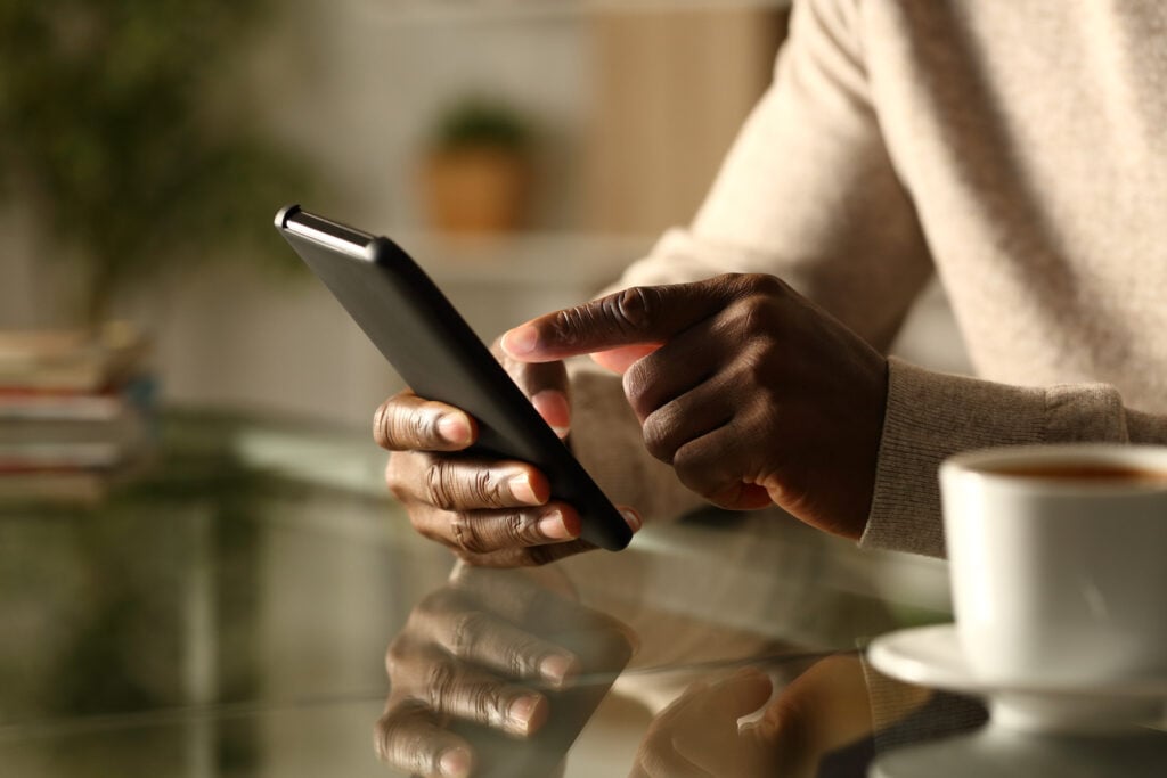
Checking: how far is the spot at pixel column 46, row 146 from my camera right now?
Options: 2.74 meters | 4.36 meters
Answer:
2.74 meters
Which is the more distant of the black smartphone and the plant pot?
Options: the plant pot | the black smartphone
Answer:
the plant pot
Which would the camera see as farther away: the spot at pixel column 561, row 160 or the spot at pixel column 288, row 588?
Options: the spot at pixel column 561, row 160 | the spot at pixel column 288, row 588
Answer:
the spot at pixel column 561, row 160
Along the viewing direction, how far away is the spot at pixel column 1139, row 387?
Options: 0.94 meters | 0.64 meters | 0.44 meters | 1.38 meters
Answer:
0.94 meters
